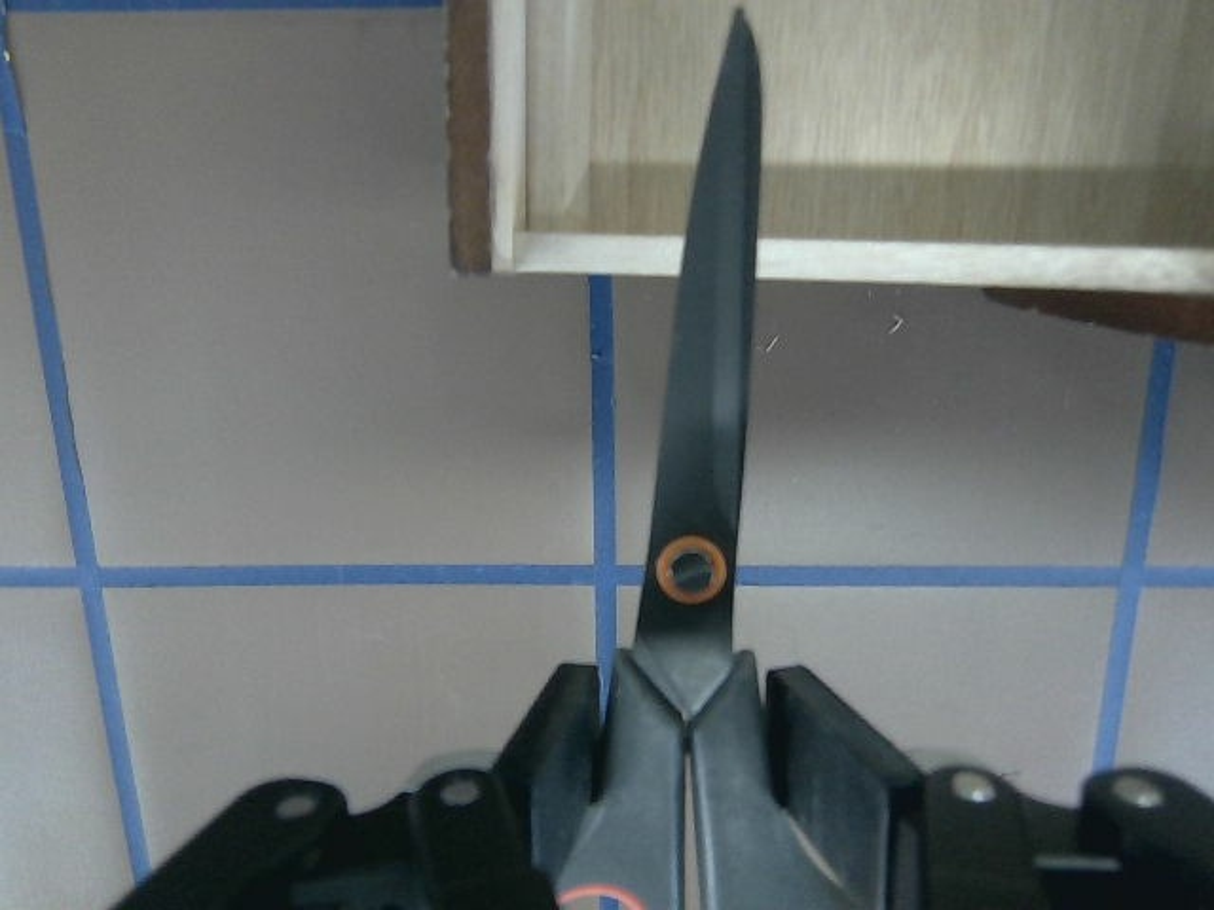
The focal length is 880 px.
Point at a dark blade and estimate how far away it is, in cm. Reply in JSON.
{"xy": [685, 643], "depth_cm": 13.7}
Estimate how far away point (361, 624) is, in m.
0.409
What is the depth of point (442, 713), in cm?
41.8
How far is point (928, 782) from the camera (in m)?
0.099
